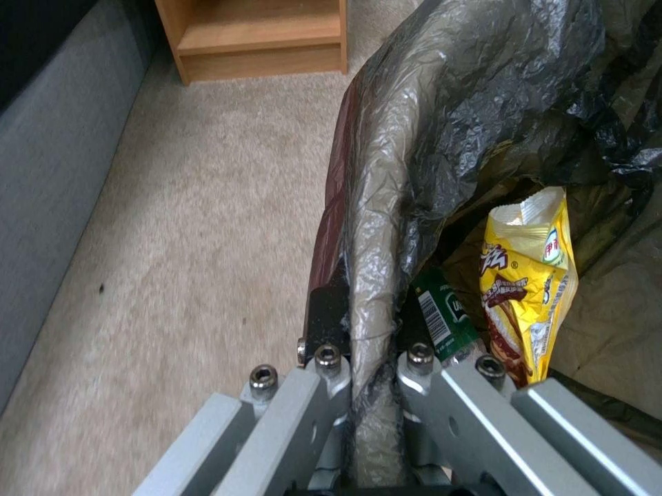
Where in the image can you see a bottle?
(442,311)

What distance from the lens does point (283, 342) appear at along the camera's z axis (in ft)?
1.543

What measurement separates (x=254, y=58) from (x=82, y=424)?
636 mm

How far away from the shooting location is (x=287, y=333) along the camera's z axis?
1.565 feet

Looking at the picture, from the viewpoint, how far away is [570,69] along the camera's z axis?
140 mm

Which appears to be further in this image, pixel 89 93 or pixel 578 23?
pixel 89 93

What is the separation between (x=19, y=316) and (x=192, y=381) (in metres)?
0.266

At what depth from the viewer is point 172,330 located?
49.5cm

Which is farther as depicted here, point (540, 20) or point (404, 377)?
point (540, 20)

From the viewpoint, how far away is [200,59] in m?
0.791

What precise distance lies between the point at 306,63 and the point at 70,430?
2.240 ft

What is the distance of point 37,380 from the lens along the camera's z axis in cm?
47.1

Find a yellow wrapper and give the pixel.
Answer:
(527, 282)

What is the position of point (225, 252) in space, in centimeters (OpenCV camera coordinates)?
(-17.2, 0.2, 55.9)

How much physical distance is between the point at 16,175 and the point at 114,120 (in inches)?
10.38

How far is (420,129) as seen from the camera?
0.119 m

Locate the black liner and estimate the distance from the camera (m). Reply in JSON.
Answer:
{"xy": [414, 138], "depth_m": 0.117}

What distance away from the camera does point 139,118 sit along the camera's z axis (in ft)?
2.493

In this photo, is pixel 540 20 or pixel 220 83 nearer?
pixel 540 20

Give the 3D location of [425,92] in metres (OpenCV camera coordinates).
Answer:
(0.034, -0.042, 0.119)
